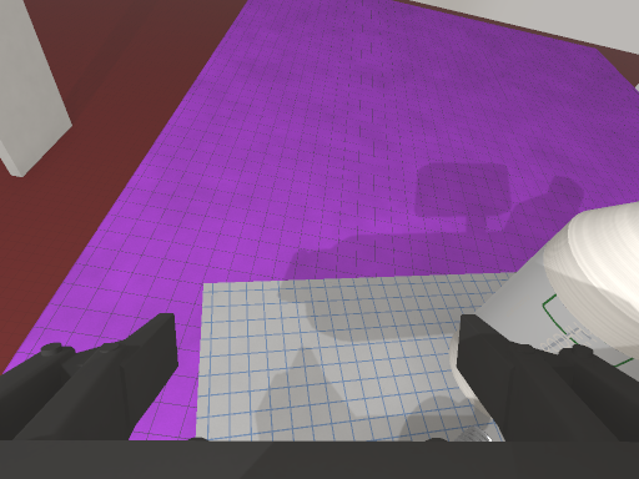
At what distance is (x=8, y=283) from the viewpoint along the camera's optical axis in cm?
116.5

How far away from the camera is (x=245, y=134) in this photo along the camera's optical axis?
1.148ft

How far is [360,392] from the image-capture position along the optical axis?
0.21 metres

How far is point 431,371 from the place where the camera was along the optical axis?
0.23m

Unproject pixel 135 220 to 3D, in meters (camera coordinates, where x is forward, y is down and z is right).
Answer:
(0.263, -0.014, -0.133)

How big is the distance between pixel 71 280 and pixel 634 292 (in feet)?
0.93

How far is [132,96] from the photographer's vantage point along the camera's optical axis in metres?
1.92

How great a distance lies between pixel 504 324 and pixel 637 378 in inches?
2.08

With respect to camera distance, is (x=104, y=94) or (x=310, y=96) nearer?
(x=310, y=96)

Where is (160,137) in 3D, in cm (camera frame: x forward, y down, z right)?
(32.5, -9.1, -14.3)

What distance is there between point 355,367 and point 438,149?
0.881 ft

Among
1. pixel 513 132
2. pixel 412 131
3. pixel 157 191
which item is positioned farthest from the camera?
pixel 513 132

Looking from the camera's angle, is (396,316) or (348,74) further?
(348,74)

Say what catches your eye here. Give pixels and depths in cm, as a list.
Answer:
- bottle [573,293]: 14.8 cm

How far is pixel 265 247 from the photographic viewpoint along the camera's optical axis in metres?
0.27

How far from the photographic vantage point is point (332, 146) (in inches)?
14.25

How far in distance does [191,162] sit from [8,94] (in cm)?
149.2

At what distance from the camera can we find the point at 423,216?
0.32 meters
